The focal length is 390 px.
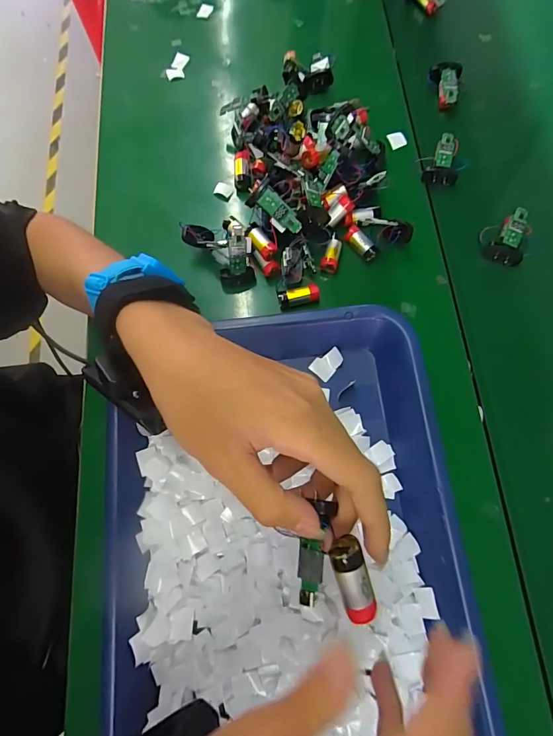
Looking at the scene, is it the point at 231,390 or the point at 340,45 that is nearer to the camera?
the point at 231,390

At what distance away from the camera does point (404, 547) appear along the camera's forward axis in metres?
0.29

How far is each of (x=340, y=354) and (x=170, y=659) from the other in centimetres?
26.3

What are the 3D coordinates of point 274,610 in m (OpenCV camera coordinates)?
(-0.001, 0.175, 0.282)

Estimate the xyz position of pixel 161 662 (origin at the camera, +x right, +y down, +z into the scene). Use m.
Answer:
(-0.082, 0.210, 0.279)

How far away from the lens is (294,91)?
400 mm

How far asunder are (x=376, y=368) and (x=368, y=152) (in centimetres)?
22.5

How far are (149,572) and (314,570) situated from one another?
15.3 cm

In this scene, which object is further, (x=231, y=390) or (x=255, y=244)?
(x=255, y=244)

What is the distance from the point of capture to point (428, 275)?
36.8cm

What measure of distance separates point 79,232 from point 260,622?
0.33m

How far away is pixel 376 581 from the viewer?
0.29m

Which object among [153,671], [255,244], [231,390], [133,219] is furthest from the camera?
[133,219]

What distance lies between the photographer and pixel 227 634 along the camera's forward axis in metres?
0.28

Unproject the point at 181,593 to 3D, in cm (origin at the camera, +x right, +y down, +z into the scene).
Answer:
(-6.9, 16.5, 28.6)

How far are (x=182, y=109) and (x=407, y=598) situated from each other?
0.53 metres

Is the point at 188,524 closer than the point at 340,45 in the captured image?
Yes

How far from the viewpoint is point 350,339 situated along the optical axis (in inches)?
13.18

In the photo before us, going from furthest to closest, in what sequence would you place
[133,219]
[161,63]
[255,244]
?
1. [161,63]
2. [133,219]
3. [255,244]

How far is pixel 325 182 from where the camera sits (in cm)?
35.1

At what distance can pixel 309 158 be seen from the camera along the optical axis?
360 millimetres

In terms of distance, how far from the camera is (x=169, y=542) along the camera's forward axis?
300 millimetres

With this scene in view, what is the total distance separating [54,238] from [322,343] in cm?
23.0
